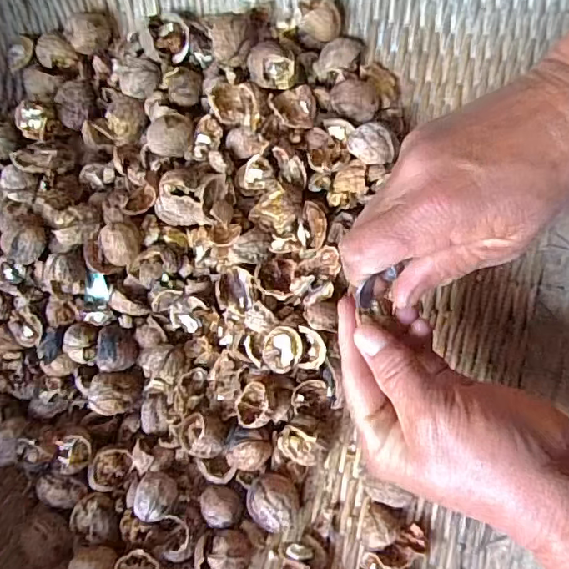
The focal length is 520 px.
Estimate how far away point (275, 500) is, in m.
0.33
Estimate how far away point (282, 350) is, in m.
0.35
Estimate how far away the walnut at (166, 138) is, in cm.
38.9
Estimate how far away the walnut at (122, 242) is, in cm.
37.5
